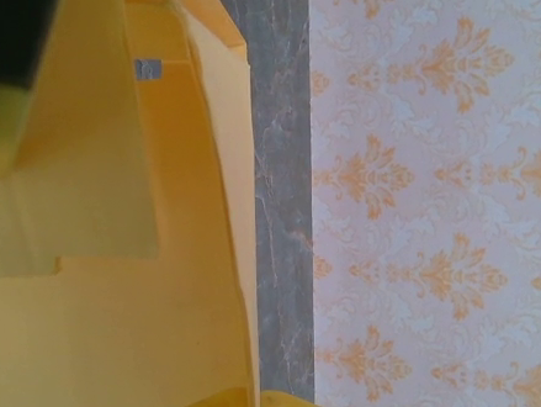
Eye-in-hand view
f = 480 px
**Can you tell if the surface at <138, 307> is closer to the camera than the surface at <536, 390>?**
Yes.

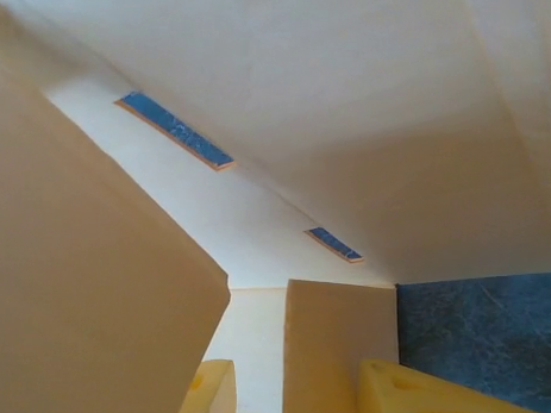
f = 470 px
**Can you tell if the surface at <412, 257> is closer to the camera than the surface at <270, 332>?**
Yes.

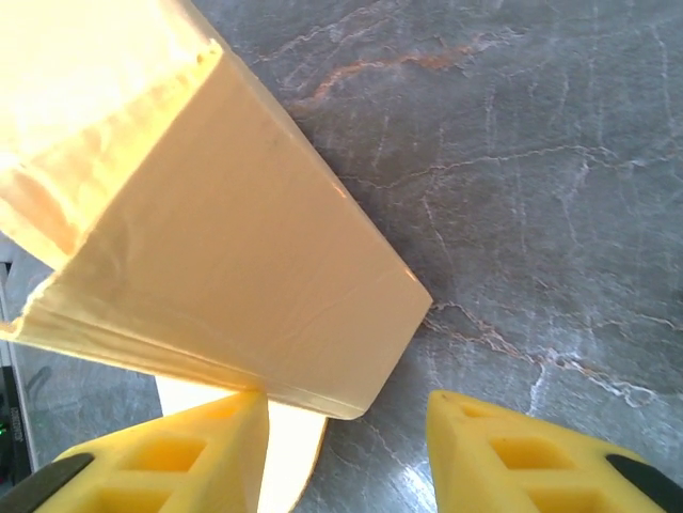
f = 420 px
**Can you tell if the surface at <356, 298> is closer to the camera than the surface at <491, 122>?**
Yes.

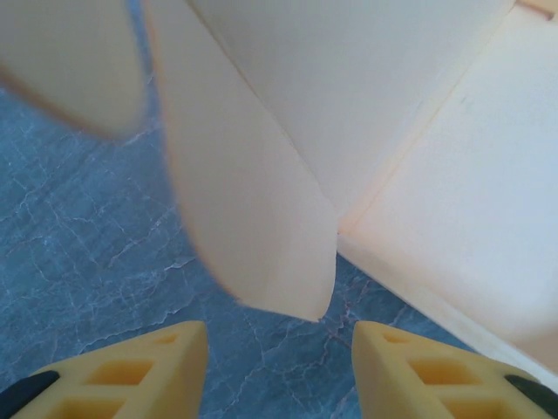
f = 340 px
**Can you tell if the surface at <62, 296> is closer to the camera than the surface at <386, 364>?**
No.

